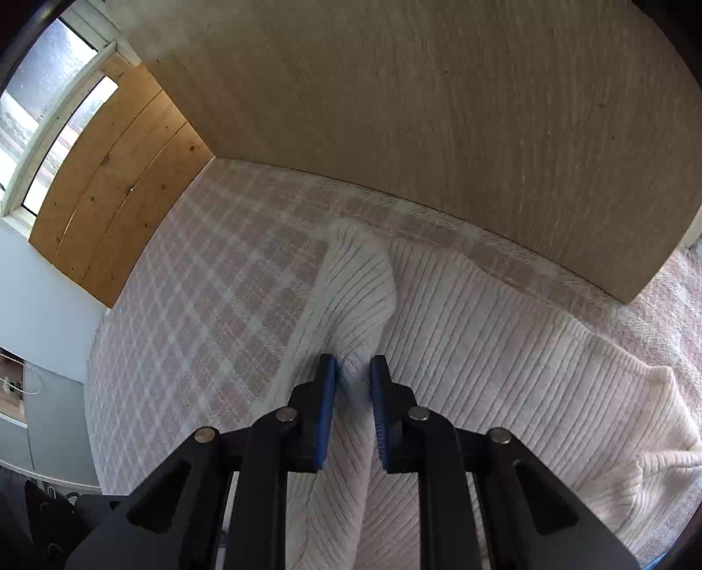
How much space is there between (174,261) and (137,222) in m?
0.238

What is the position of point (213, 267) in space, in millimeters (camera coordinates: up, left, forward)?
(24, 131, 232)

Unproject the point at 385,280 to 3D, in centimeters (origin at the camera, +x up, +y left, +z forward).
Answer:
(0.6, -1.7, 13.7)

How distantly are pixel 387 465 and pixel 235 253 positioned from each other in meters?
0.213

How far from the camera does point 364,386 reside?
4.63 inches

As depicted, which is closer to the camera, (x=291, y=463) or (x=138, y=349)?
(x=291, y=463)

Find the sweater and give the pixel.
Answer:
[482, 350]

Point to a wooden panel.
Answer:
(438,109)

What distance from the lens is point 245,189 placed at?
27.0 cm

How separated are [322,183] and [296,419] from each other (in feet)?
0.622

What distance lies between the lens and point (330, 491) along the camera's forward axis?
4.00 inches

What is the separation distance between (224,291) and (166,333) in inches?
3.98

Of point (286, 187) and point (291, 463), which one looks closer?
point (291, 463)

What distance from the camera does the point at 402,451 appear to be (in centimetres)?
6.6

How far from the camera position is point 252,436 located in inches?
2.59

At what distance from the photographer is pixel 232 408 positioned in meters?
0.157

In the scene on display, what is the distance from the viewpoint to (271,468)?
5.5 centimetres

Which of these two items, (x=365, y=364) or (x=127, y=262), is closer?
(x=365, y=364)

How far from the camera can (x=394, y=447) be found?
6.7 centimetres
